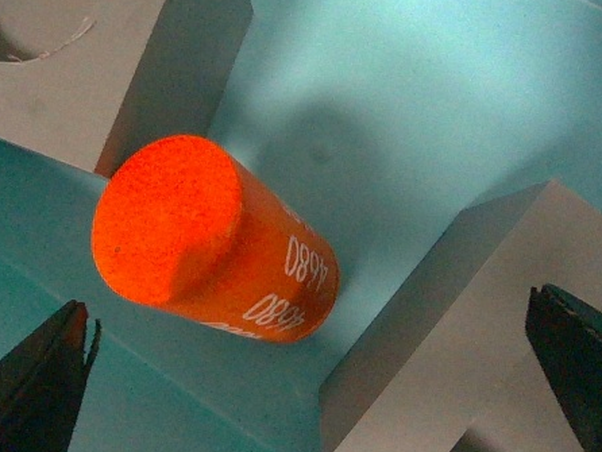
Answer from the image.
How far off is the cylinder at <209, 246> from the hand's fingertips?
a: 0.009 metres b: 0.020 metres
b

How far off is the round-recess cube at <56, 4> from the hand's fingertips?
a: 0.120 metres b: 0.062 metres
a

How far off is the square-recess cube at <486, 342> from the hand's fingertips?
a: 0.058 metres b: 0.123 metres
a

